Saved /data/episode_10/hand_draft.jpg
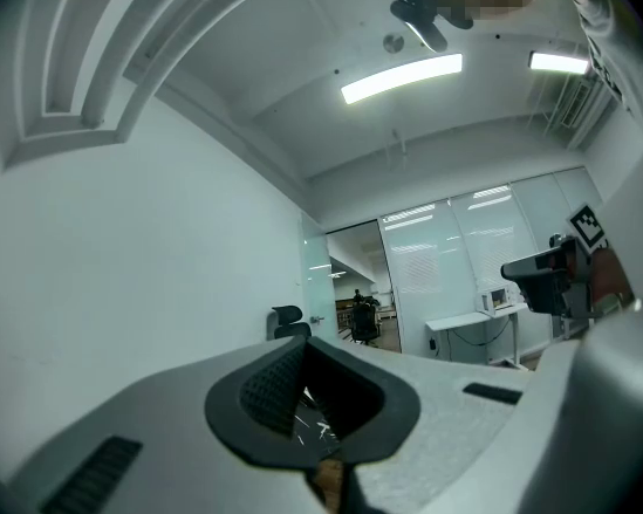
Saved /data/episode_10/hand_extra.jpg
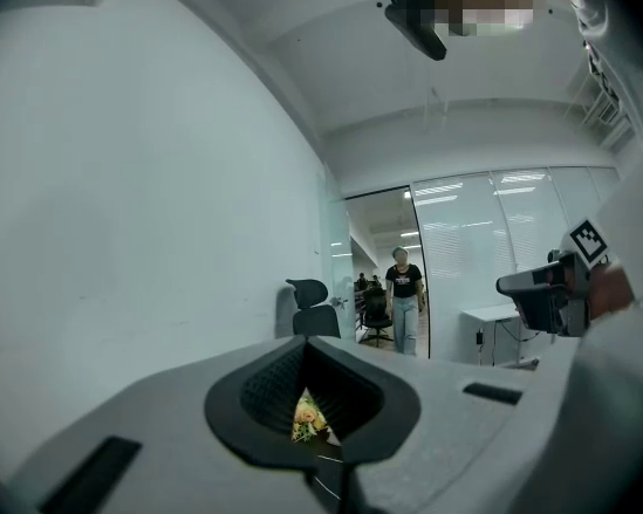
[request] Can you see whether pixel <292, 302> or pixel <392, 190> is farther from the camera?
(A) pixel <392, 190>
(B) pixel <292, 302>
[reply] (A) pixel <392, 190>
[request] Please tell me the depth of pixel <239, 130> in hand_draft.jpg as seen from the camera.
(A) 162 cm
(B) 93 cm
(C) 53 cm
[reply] (A) 162 cm
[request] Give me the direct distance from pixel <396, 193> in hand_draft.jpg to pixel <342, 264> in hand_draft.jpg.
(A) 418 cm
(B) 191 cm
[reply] (B) 191 cm
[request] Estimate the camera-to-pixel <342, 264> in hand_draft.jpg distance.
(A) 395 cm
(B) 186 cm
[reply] (A) 395 cm
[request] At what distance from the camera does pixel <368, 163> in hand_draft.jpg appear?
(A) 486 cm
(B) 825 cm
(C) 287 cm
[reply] (C) 287 cm
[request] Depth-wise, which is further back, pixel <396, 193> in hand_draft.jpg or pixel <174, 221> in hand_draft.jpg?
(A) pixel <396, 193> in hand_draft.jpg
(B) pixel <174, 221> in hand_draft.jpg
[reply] (A) pixel <396, 193> in hand_draft.jpg
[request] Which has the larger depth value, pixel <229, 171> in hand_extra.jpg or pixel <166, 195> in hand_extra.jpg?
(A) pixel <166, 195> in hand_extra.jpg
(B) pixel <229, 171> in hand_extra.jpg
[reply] (B) pixel <229, 171> in hand_extra.jpg
